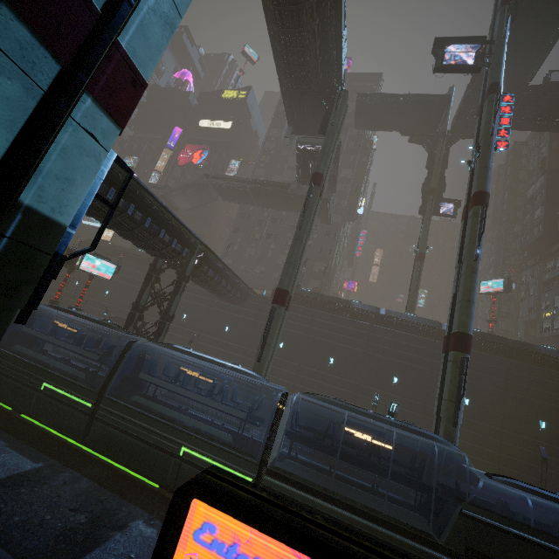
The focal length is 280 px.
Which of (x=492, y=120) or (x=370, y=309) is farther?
(x=370, y=309)

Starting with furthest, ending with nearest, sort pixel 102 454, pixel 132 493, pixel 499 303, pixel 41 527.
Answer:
pixel 499 303 → pixel 102 454 → pixel 132 493 → pixel 41 527

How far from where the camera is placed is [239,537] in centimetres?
1117

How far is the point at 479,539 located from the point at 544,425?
2172cm

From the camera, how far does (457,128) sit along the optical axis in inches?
1451

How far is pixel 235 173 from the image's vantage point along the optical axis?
60438 mm

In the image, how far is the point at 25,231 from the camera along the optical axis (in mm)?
4008

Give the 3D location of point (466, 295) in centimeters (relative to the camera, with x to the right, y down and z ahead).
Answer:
(1044, 90, 1557)

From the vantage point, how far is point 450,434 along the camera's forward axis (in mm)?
13727

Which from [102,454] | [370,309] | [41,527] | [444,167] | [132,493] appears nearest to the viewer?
[41,527]

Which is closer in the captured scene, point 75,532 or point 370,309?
point 75,532

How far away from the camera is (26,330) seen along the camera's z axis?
1558 cm

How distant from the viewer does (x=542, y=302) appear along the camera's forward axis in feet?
133

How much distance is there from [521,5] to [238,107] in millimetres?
46121

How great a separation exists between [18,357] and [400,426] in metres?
19.1

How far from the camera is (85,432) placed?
1298 centimetres

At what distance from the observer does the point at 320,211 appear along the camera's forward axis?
123 feet

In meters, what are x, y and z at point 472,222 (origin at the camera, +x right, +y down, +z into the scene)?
(11.68, -3.45, 16.88)

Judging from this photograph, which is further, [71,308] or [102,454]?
[71,308]

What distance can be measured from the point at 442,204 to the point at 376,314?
59.4 feet

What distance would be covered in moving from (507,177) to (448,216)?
117ft

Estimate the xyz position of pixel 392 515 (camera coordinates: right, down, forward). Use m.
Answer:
(3.80, 7.94, 9.40)

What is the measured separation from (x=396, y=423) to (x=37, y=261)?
1254cm
